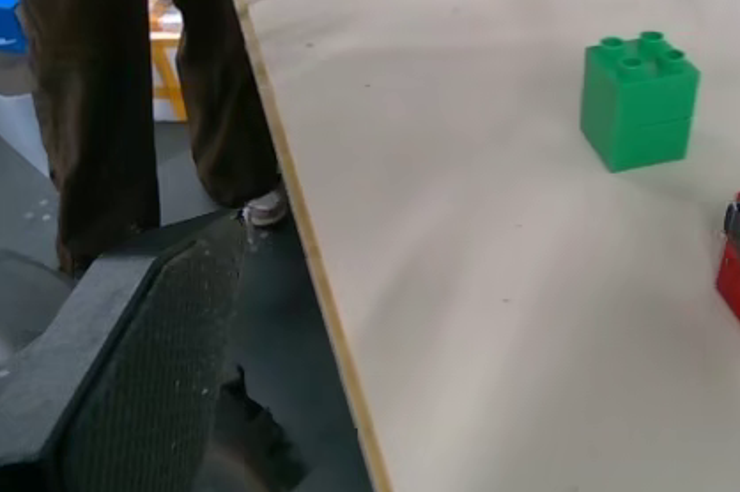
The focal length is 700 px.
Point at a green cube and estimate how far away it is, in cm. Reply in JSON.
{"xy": [641, 84], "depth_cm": 24.4}
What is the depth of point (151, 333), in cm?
7.1
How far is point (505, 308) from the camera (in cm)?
21.3
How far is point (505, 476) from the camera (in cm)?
17.0
